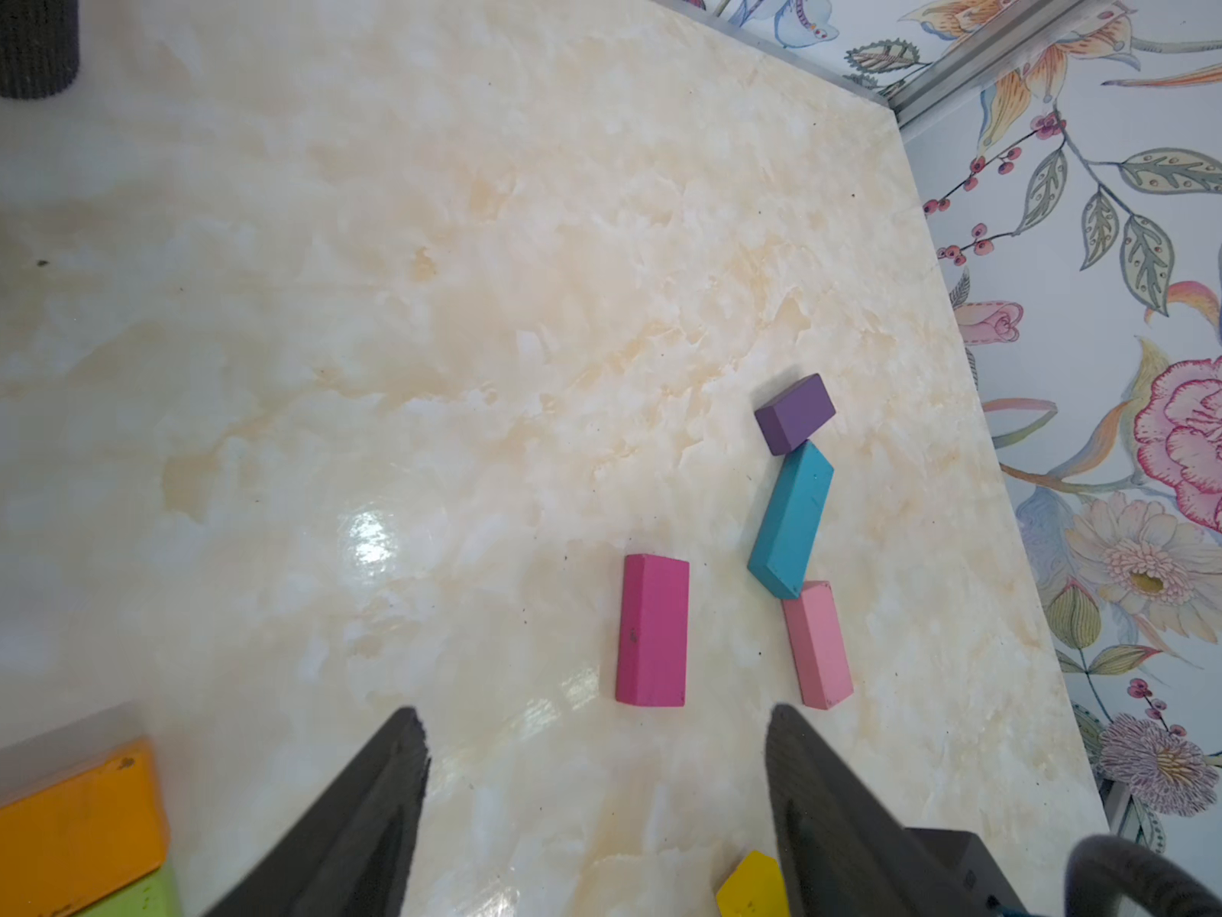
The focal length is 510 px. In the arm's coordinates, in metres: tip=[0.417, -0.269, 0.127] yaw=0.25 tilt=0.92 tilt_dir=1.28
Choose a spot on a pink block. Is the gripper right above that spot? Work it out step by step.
Pink block: at (654, 594)
Where the gripper would land: (425, 676)
Offset right in the picture ≈ 0.096 m
Offset up in the picture ≈ 0.027 m
Picture right, in the arm's axes = (cos(yaw), sin(yaw)) = (cos(0.25), sin(0.25)) = (0.969, 0.247)
Picture up, in the arm's axes = (-sin(yaw), cos(yaw)) = (-0.247, 0.969)
Move = offset right * picture right + offset up * picture up = 0.096 * (0.969, 0.247) + 0.027 * (-0.247, 0.969) = (0.086, 0.050) m
Goal = tip + move = (0.417, -0.269) + (0.086, 0.050) = (0.503, -0.219) m
Length of the move = sqrt(0.086^2 + 0.050^2) = 0.099 m
Lined up (within 0.02 m)? 0.099 >= 0.02, so no
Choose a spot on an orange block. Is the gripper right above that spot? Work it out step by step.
Orange block: at (53, 851)
Where the gripper would land: (425, 676)
Offset right in the picture ≈ -0.088 m
Offset up in the picture ≈ -0.029 m
Picture right, in the arm's axes = (cos(yaw), sin(yaw)) = (cos(0.25), sin(0.25)) = (0.969, 0.247)
Picture up, in the arm's axes = (-sin(yaw), cos(yaw)) = (-0.247, 0.969)
Move = offset right * picture right + offset up * picture up = -0.088 * (0.969, 0.247) + (-0.029) * (-0.247, 0.969) = (-0.078, -0.050) m
Goal = tip + move = (0.417, -0.269) + (-0.078, -0.050) = (0.339, -0.319) m
Length of the move = sqrt((-0.078)^2 + (-0.050)^2) = 0.093 m
Lined up (within 0.02 m)? 0.093 >= 0.02, so no
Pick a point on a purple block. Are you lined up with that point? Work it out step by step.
Purple block: at (801, 409)
Where the gripper would land: (425, 676)
Offset right in the picture ≈ 0.217 m
Offset up in the picture ≈ 0.134 m
Picture right, in the arm's axes = (cos(yaw), sin(yaw)) = (cos(0.25), sin(0.25)) = (0.969, 0.247)
Picture up, in the arm's axes = (-sin(yaw), cos(yaw)) = (-0.247, 0.969)
Move = offset right * picture right + offset up * picture up = 0.217 * (0.969, 0.247) + 0.134 * (-0.247, 0.969) = (0.177, 0.183) m
Goal = tip + move = (0.417, -0.269) + (0.177, 0.183) = (0.594, -0.086) m
Length of the move = sqrt(0.177^2 + 0.183^2) = 0.255 m
Lined up (within 0.02 m)? 0.255 >= 0.02, so no
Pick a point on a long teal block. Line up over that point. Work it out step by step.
Long teal block: at (796, 504)
Where the gripper would land: (425, 676)
Offset right in the picture ≈ 0.203 m
Offset up in the picture ≈ 0.075 m
Picture right, in the arm's axes = (cos(yaw), sin(yaw)) = (cos(0.25), sin(0.25)) = (0.969, 0.247)
Picture up, in the arm's axes = (-sin(yaw), cos(yaw)) = (-0.247, 0.969)
Move = offset right * picture right + offset up * picture up = 0.203 * (0.969, 0.247) + 0.075 * (-0.247, 0.969) = (0.178, 0.123) m
Goal = tip + move = (0.417, -0.269) + (0.178, 0.123) = (0.595, -0.146) m
Length of the move = sqrt(0.178^2 + 0.123^2) = 0.216 m
Lined up before the move (within 0.02 m)? 0.216 >= 0.02, so no
